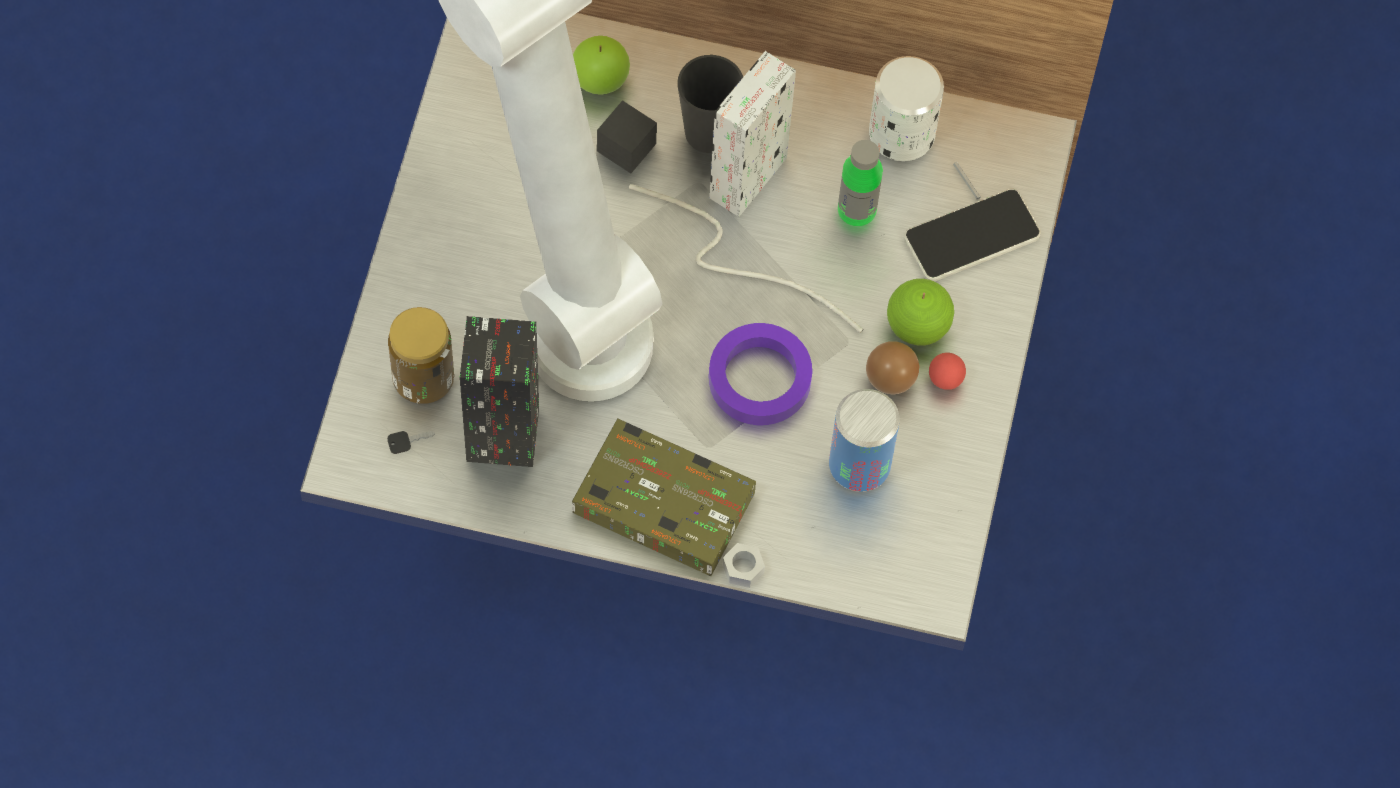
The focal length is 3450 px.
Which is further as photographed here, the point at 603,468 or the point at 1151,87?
the point at 1151,87

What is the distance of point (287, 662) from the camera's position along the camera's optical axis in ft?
14.082

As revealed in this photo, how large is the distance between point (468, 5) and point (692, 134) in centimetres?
64.9

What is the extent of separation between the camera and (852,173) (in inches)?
145.61

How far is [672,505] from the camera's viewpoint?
360.2 centimetres

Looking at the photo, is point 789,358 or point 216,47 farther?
point 216,47

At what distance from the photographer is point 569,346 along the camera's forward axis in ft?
11.742

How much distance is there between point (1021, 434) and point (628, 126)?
2.968 ft

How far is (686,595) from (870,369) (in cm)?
75.9

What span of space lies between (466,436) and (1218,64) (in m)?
1.537

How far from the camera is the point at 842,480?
3.636 meters

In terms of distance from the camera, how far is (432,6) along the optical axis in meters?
4.703

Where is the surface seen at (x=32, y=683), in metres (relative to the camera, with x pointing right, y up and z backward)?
(-0.825, -0.358, -4.271)

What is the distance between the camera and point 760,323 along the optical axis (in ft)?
12.156

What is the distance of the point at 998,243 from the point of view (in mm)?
3773

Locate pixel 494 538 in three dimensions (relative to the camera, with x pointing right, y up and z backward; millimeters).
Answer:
(-216, -152, -3629)

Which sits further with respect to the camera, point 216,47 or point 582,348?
point 216,47
